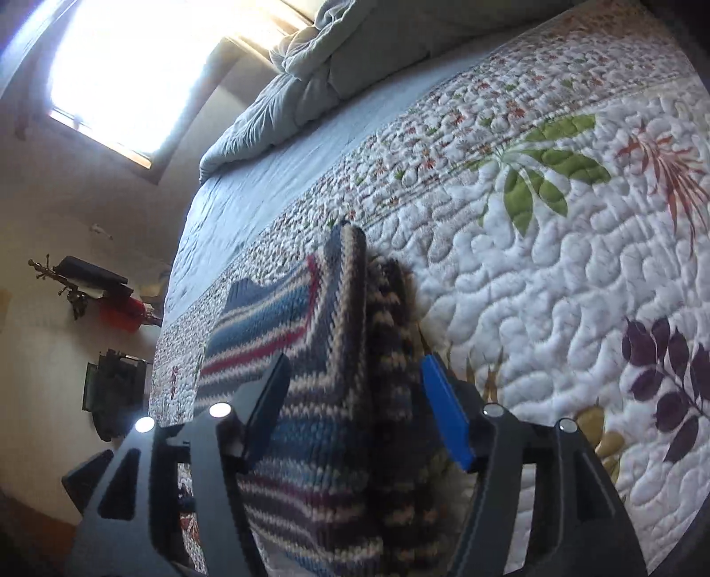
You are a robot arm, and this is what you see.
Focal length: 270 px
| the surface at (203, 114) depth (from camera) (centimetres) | 125.3 |
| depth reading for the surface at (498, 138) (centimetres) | 17.9 |
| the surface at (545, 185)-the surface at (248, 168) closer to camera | surface at (545, 185) |
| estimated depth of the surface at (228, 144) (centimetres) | 64.3 |
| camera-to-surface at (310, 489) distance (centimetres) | 9.7 |
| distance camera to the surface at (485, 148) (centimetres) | 18.6 |
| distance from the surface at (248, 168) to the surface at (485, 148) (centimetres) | 64.3 |
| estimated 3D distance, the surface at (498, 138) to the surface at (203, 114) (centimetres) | 182.7 |
